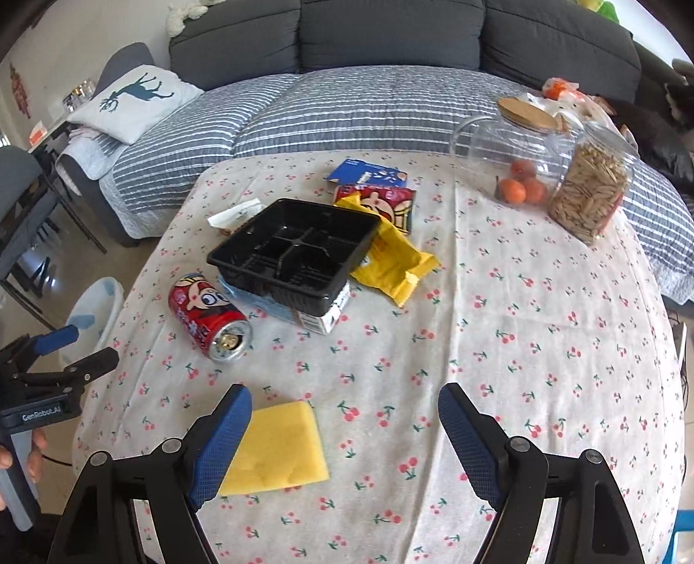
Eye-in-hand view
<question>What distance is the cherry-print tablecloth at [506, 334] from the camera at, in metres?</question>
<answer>0.22 m.</answer>
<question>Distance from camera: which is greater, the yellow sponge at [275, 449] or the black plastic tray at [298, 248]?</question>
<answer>The black plastic tray.</answer>
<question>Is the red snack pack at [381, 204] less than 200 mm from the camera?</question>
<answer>No.</answer>
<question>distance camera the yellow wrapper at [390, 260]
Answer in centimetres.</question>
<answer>26 cm.</answer>
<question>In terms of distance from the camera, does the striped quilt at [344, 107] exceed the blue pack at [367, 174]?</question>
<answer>Yes.</answer>
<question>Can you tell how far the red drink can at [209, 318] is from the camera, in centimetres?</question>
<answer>21 cm.</answer>
